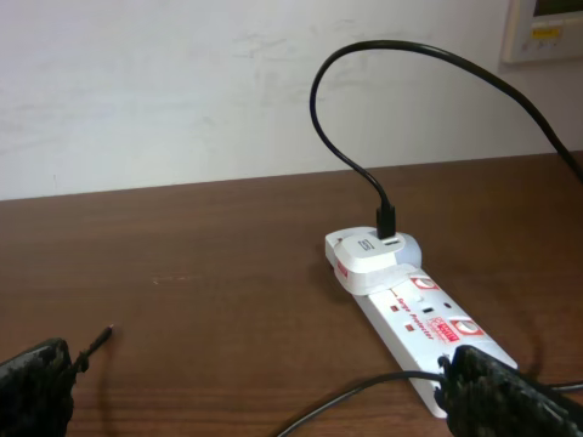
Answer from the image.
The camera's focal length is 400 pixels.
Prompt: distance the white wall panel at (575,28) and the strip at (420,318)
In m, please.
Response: about 0.476 meters

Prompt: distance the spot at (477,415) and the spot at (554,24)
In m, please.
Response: about 0.606 meters

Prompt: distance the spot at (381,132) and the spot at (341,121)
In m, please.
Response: about 0.064 meters

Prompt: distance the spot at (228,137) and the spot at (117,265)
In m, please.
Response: about 0.258 meters

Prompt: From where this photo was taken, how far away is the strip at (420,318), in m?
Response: about 0.303 meters

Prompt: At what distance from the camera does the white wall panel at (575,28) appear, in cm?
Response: about 53.1 centimeters

